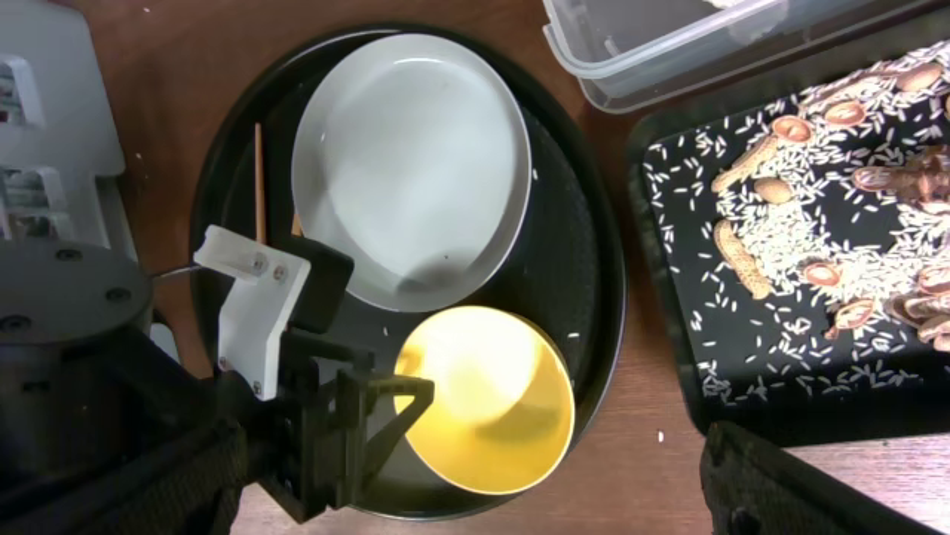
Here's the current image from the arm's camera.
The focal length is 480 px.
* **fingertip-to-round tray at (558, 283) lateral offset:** Right 2 inches.
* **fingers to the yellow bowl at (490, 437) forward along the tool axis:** 7 inches.
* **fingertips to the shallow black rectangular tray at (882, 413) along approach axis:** 5 inches.
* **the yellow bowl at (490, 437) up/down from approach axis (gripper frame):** Down 7 inches.
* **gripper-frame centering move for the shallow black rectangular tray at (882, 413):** Right 8 inches, then down 4 inches.
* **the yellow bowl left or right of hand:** Right.
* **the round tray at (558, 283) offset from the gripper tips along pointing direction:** 8 inches.
